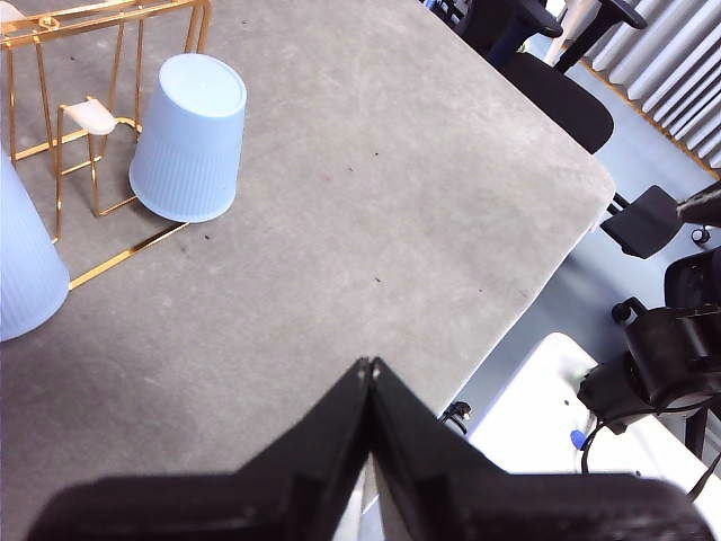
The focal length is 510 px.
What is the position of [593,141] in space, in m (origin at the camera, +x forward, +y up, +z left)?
(1.583, 0.400, -0.690)

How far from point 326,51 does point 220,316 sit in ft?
1.424

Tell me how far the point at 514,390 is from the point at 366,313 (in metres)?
0.169

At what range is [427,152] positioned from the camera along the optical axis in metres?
0.660

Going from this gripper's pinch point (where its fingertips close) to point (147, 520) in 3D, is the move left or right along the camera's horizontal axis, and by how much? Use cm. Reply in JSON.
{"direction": "left", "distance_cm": 2.2}

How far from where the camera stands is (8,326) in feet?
0.968

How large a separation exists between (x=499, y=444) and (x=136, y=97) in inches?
18.49

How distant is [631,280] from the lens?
7.249ft

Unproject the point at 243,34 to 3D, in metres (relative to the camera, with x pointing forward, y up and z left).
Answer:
(0.635, 0.293, 0.154)

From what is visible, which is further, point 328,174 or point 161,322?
point 328,174

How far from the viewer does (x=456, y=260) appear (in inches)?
22.44

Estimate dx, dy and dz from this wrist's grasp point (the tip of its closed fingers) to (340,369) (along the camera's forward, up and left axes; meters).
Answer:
(0.304, -0.057, 0.024)

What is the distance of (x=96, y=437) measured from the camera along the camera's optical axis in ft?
1.104

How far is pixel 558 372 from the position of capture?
54.4cm

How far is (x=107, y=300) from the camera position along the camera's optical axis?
389 mm

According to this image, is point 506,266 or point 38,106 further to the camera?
point 506,266

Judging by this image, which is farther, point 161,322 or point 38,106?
point 38,106

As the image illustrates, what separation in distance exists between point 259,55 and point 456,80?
319mm

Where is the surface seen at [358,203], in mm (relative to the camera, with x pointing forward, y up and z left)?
(557, 74, 11)

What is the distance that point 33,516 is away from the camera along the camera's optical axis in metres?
0.300

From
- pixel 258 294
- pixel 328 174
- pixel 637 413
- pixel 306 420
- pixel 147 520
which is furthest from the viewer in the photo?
pixel 328 174

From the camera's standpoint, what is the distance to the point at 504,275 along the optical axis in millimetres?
588

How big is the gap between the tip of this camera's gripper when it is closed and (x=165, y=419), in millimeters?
278

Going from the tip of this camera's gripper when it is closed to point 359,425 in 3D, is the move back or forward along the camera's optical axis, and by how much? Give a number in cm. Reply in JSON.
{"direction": "back", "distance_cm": 2.4}

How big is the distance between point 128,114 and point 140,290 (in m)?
0.199

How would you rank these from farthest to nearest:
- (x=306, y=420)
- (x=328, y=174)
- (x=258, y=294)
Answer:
(x=328, y=174) > (x=258, y=294) > (x=306, y=420)

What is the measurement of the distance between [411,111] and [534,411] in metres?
0.419
